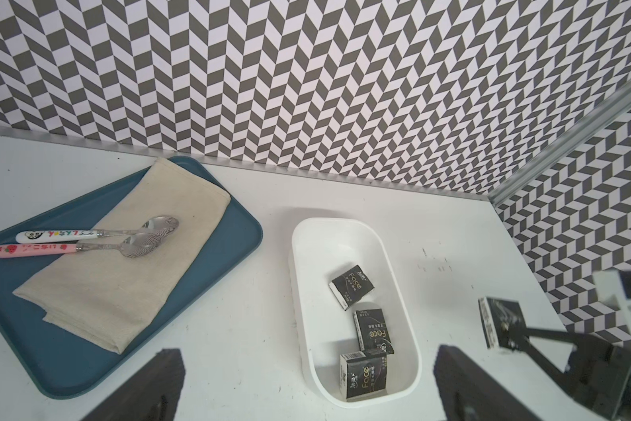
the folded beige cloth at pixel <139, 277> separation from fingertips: 0.344 m
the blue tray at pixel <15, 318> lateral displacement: 0.316 m to the left
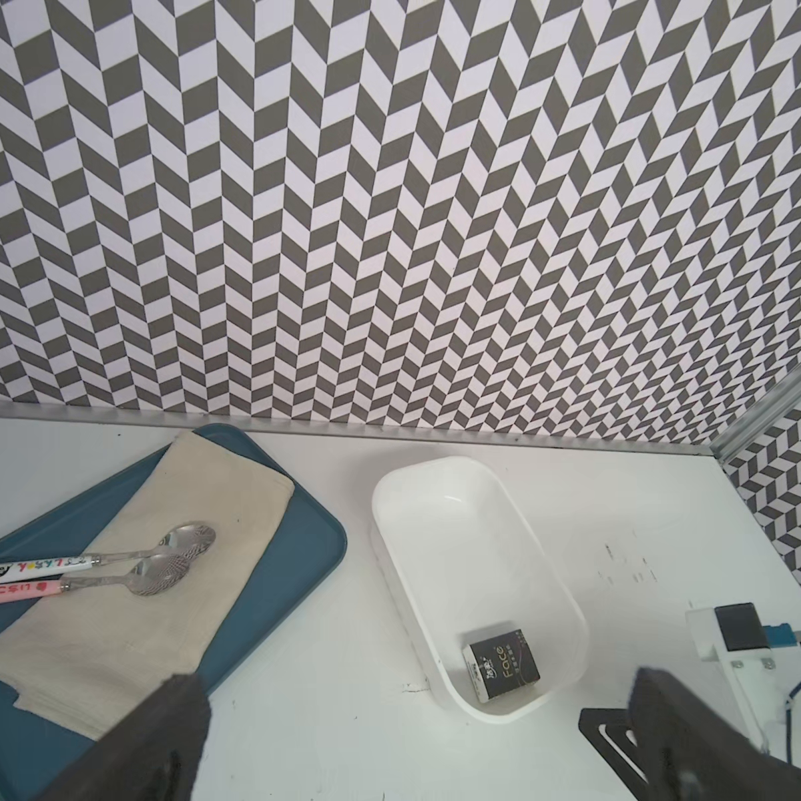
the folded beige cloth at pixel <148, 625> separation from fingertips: 0.381 m
